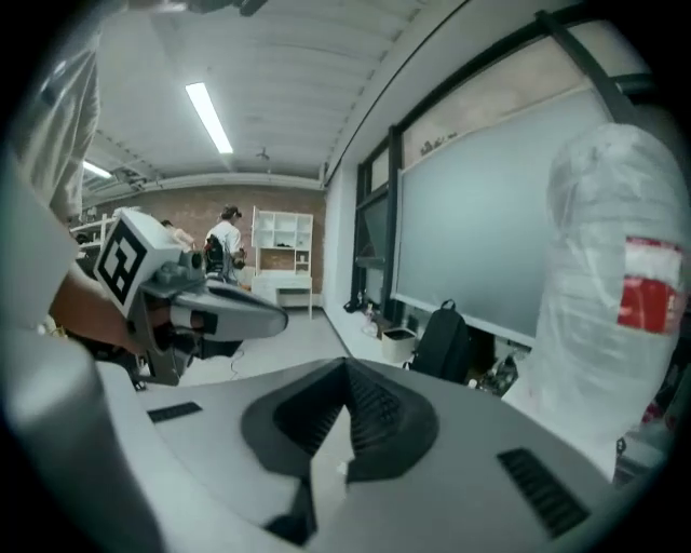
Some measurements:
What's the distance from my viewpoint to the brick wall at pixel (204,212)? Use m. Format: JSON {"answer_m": 2.49}
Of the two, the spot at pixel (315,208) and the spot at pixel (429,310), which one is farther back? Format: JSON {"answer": "spot at pixel (315,208)"}
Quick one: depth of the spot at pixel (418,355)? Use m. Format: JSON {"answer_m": 0.90}
